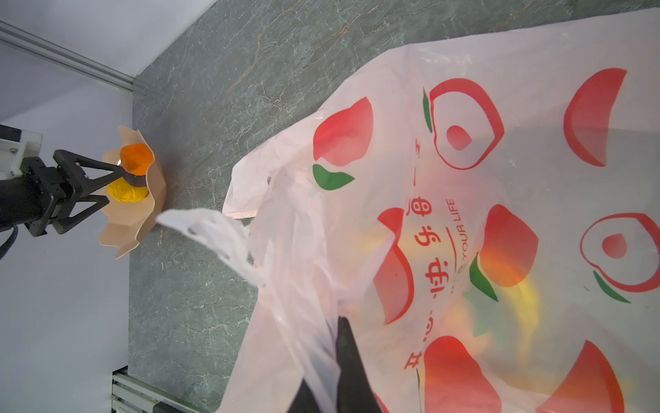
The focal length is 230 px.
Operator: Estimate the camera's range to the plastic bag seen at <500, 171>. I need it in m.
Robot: 0.203 m.
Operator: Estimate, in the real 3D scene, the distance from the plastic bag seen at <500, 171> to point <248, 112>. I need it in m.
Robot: 0.348 m.
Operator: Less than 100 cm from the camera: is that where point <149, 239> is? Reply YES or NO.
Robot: YES.
